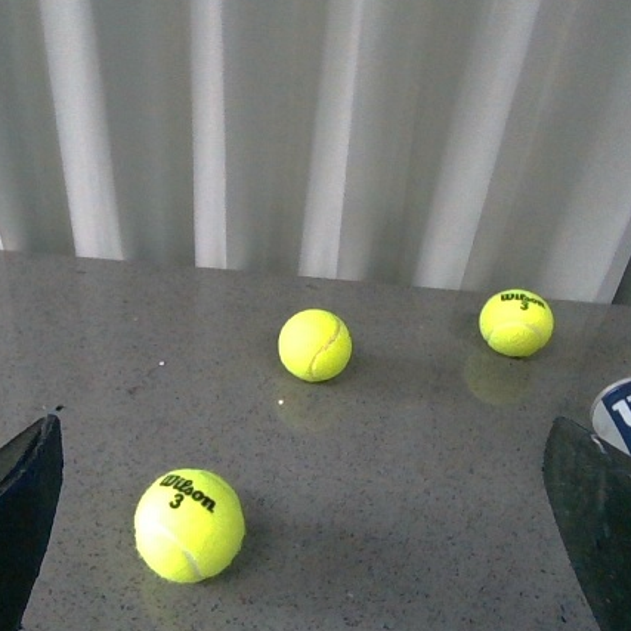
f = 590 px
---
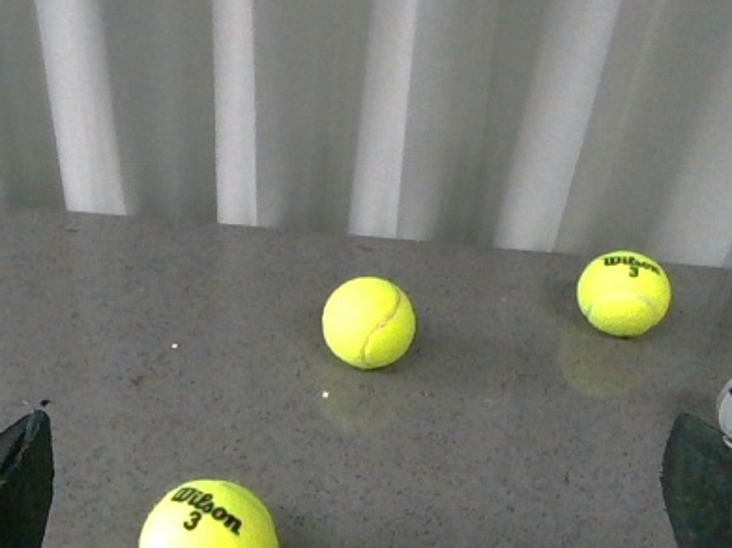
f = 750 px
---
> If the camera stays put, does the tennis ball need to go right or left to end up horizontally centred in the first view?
Right
